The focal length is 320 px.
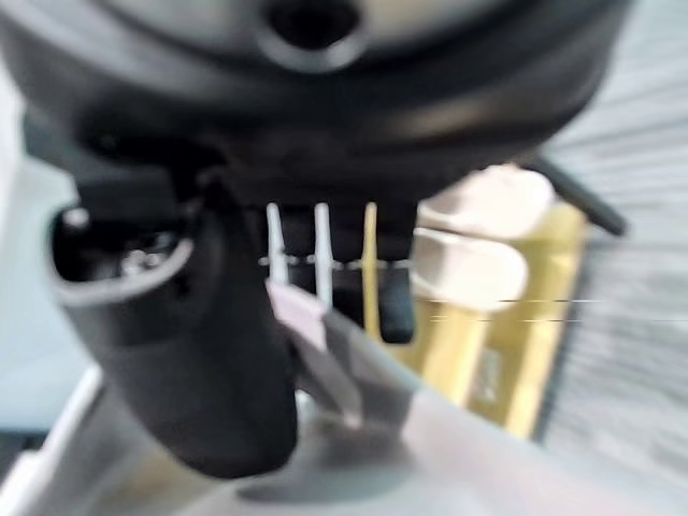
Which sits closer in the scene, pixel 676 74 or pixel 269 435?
pixel 269 435

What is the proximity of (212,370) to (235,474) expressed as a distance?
0.040 m

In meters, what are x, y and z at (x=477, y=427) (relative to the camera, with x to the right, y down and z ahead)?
(0.038, 0.045, 0.092)

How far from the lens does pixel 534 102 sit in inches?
1.95

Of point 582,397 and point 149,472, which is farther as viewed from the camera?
point 582,397

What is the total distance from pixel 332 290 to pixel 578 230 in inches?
22.47

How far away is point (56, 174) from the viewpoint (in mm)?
427

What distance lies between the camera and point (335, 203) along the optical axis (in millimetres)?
75

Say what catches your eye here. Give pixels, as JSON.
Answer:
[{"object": "slipper", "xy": [473, 271]}]

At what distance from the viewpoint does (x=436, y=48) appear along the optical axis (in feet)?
0.140

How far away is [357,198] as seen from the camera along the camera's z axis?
72mm

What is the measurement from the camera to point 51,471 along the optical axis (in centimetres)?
7.2

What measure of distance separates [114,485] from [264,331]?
6.0 cm

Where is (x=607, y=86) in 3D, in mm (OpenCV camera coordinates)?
(508, -348, 620)

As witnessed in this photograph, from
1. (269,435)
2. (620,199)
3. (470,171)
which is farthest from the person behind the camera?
(620,199)

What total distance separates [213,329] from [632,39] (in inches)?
35.10

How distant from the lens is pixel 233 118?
4.7 centimetres

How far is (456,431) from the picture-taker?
90 millimetres
